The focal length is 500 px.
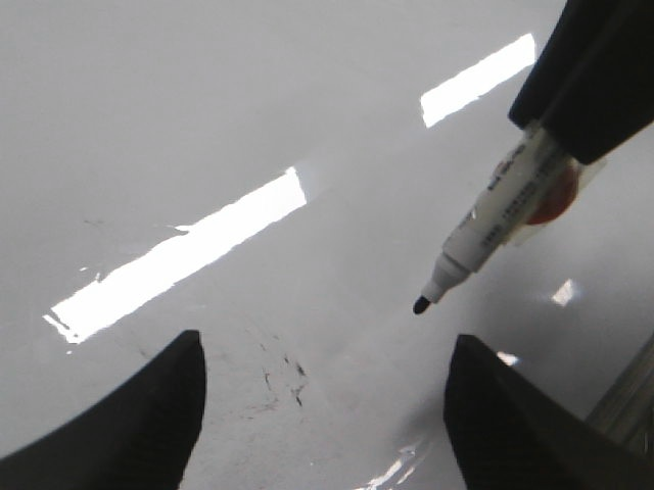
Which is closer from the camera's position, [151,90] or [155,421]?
[155,421]

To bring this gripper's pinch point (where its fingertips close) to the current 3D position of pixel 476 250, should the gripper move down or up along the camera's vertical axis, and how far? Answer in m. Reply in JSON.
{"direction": "up", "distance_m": 0.024}

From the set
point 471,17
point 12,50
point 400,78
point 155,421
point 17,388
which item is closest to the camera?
point 155,421

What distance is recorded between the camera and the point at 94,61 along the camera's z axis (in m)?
0.293

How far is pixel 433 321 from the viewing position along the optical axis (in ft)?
0.849

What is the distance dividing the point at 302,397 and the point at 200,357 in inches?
4.92

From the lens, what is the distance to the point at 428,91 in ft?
1.163

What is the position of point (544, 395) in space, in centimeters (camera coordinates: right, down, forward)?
(3.7, 2.9, 8.6)

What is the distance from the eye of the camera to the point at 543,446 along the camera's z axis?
0.072 meters

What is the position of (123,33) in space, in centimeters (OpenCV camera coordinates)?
(-12.5, -11.7, 31.0)

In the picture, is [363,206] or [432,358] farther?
[363,206]

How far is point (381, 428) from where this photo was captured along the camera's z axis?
0.225 metres

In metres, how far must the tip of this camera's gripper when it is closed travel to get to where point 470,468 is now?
0.036

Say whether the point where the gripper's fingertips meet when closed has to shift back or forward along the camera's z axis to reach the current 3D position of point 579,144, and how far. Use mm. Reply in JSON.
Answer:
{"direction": "forward", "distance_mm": 39}

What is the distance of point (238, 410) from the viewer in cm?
21.4

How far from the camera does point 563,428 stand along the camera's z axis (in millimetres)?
78

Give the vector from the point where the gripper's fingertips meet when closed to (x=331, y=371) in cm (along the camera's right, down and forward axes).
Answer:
(0.2, 3.4, 11.6)

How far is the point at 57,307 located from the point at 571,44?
0.726 ft

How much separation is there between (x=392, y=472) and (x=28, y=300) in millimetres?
172

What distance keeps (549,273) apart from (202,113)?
0.221 m

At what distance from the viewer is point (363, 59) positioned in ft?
1.165

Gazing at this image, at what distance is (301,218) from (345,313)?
0.187 feet

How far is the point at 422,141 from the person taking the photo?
12.83 inches

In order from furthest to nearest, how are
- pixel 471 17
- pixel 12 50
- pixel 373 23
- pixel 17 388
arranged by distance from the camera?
pixel 471 17
pixel 373 23
pixel 12 50
pixel 17 388

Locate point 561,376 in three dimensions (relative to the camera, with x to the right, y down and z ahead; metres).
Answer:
(0.120, 0.078, 0.260)

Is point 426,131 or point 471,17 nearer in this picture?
point 426,131

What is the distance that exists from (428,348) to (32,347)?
0.176m
